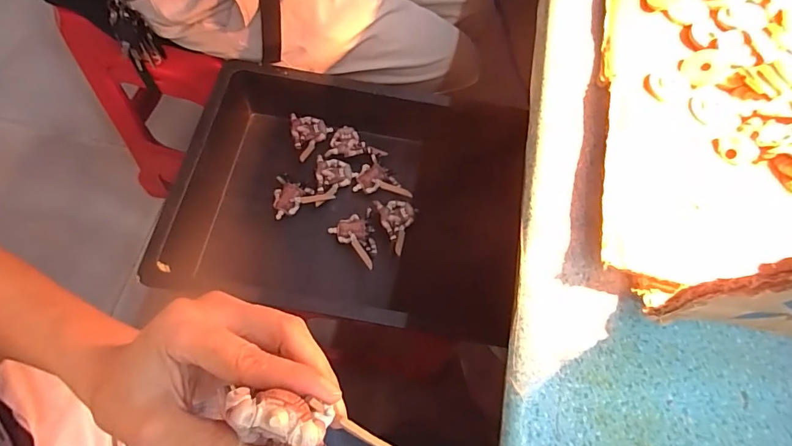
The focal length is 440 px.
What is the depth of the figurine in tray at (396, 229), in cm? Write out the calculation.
Edges: (378, 201), (400, 256)
True span ≈ 7.8 cm
Apparent span = sqrt((400 - 378)^2 + (256 - 201)^2) = 59 px
Distance = focal length * true span / apparent span = 440 * 7.8 / 59 = 58.2 cm
